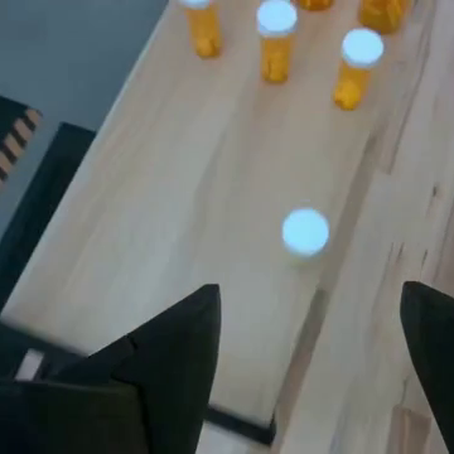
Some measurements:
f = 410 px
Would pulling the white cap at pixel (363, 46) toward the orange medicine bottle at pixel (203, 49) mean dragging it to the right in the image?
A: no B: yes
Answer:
A
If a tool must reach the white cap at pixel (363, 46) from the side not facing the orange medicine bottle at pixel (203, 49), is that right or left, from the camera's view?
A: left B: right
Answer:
B
